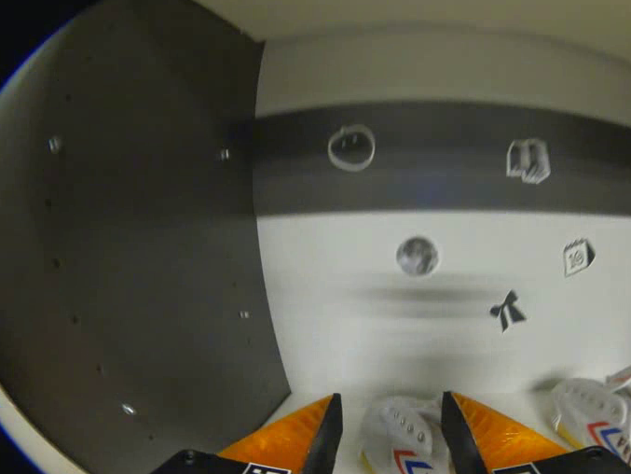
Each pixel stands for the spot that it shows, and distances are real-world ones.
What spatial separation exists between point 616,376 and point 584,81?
0.33 m

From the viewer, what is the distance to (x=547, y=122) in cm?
19.8

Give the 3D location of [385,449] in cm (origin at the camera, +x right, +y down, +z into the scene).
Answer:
(3.6, 16.2, 15.0)

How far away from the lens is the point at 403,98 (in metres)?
0.25

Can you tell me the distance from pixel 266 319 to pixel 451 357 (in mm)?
198

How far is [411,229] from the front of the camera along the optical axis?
0.841ft

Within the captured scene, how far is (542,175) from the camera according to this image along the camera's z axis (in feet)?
0.68

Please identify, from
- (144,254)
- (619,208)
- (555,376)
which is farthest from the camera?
(555,376)

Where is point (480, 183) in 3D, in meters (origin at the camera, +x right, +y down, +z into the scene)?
(0.141, -0.058, 0.230)

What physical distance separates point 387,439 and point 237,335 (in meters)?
0.15

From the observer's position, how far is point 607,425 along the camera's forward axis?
0.274 ft

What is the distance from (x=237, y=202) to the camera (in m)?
0.26

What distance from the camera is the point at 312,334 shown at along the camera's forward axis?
30.4 cm

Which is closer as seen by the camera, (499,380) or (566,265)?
(566,265)

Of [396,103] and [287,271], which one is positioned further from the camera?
[287,271]

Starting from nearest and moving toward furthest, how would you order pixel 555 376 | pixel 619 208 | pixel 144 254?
pixel 144 254, pixel 619 208, pixel 555 376

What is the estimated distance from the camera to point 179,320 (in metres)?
0.17

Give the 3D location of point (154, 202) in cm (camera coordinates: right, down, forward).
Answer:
(-9.8, -2.5, 15.8)

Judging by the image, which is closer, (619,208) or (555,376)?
(619,208)

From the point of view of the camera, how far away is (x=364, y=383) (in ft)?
0.96

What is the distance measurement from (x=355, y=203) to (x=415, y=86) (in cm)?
14.3

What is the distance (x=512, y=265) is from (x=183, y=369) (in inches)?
11.19

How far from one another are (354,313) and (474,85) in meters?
0.28
